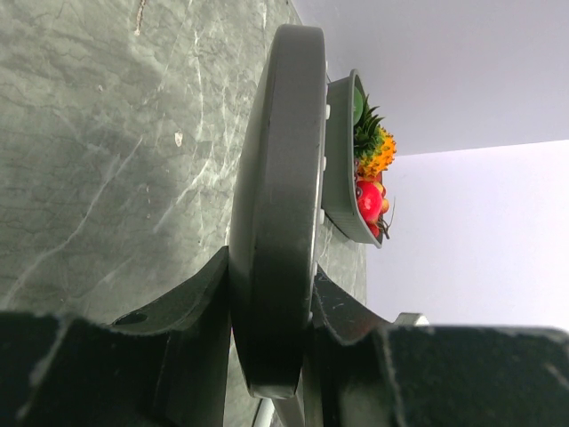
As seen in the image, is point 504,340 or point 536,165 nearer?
point 504,340

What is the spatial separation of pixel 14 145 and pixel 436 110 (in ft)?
2.61

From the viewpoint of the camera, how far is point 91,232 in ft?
0.57

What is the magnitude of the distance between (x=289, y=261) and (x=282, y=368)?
0.096 feet

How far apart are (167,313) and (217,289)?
2.1 cm

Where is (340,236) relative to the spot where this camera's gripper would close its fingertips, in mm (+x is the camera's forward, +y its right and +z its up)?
(523, 117, -22)

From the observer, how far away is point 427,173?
968 mm

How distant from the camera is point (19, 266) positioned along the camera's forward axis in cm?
14.2

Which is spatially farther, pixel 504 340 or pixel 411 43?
pixel 411 43

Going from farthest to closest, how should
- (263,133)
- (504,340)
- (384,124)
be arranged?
1. (384,124)
2. (263,133)
3. (504,340)

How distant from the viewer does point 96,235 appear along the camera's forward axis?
17.7cm

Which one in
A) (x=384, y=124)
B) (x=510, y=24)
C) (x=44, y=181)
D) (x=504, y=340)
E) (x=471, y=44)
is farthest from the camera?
(x=384, y=124)

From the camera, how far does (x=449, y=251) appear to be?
2.969 feet

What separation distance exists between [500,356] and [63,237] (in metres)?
0.18

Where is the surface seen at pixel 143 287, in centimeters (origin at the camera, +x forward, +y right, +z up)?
(20.4, -8.2, -4.2)

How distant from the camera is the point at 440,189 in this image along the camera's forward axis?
37.19 inches

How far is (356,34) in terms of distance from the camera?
551 mm

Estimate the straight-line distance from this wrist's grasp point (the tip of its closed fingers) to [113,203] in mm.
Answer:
97

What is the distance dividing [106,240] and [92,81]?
83 mm

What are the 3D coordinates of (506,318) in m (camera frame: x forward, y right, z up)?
(0.829, 0.537, -0.248)

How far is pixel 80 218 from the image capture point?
16.9 centimetres

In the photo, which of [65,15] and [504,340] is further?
[65,15]

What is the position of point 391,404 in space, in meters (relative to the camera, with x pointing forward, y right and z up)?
(0.030, 0.009, -0.016)

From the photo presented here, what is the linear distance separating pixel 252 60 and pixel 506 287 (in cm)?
82.6

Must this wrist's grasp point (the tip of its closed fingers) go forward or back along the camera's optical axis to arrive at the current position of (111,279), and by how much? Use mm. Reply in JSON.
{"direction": "forward", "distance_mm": 34}

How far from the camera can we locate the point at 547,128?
0.81 m

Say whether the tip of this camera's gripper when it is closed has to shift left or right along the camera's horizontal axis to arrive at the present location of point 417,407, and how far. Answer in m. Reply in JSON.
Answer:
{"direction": "right", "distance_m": 0.017}
